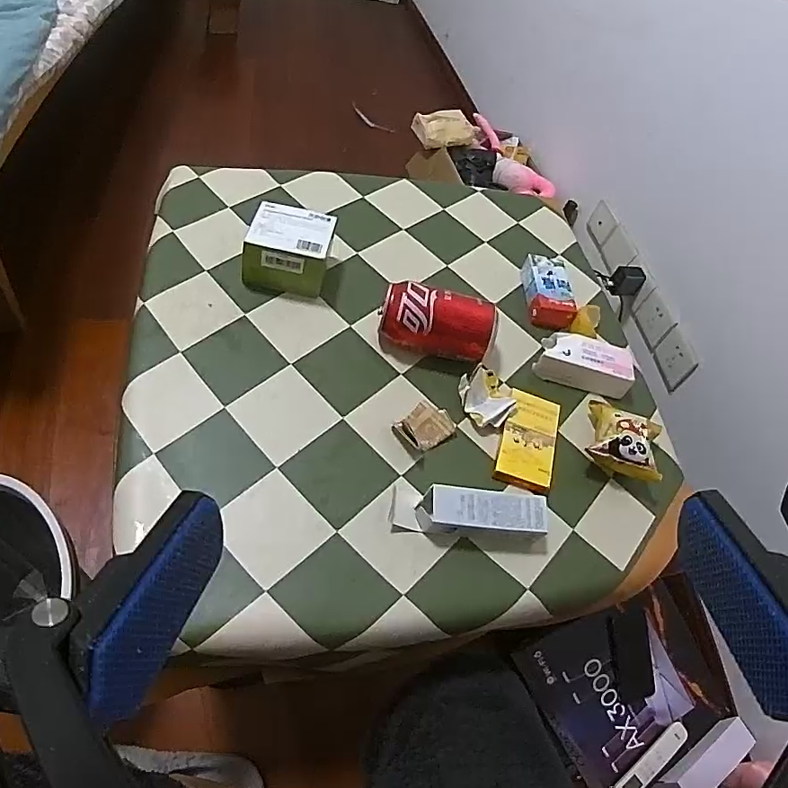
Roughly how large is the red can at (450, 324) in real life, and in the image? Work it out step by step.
True size ~ 10.7 cm
Edge pixels: (383, 308), (492, 335)
Apparent size = sqrt((492 - 383)**2 + (335 - 308)**2) = 112 px
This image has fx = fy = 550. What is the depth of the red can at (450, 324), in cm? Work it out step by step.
Distance from the camera = focal length * true size / apparent size = 550 * 10.7 / 112 = 52.5 cm
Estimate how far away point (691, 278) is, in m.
0.917
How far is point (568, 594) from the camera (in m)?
0.446
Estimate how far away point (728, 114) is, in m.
0.801
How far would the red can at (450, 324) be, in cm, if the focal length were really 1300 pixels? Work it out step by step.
Distance from the camera = focal length * true size / apparent size = 1300 * 10.7 / 112 = 124.2 cm
